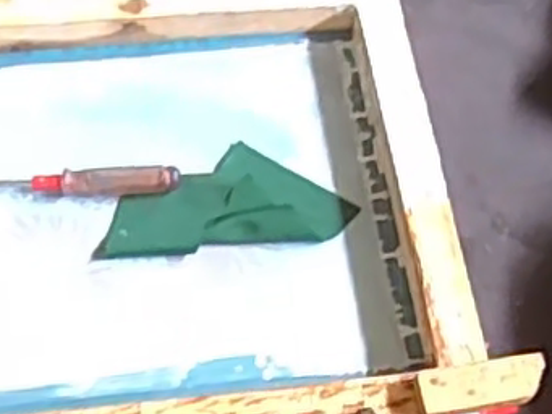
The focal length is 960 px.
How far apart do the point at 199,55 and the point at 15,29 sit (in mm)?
148

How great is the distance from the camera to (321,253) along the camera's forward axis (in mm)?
703

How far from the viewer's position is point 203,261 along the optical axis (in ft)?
2.30

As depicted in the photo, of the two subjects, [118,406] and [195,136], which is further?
[195,136]

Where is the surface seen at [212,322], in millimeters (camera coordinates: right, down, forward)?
(-45, 82, 687)

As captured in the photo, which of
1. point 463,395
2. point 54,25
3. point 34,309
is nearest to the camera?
point 463,395

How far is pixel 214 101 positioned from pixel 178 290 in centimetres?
15.8

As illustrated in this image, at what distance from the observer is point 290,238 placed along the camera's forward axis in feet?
2.32

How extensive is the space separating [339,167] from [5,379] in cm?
28.9

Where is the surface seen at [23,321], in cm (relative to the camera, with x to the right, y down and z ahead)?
(-18.0, 8.1, 68.1)

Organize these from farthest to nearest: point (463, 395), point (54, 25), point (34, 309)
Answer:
point (54, 25) → point (34, 309) → point (463, 395)

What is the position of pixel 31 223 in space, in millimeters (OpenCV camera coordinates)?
(-181, 13, 707)

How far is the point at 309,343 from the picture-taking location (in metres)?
0.68

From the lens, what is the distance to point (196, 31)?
0.77 metres

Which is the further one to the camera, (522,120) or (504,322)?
(522,120)

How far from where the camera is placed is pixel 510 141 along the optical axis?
76.9 centimetres

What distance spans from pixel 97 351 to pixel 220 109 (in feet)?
0.69

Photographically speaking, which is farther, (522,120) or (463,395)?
(522,120)

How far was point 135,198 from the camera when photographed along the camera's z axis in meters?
0.72

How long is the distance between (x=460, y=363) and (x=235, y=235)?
7.18 inches

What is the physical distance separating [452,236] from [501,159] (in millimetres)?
114

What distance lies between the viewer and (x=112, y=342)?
676mm

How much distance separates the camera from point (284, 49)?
778 mm
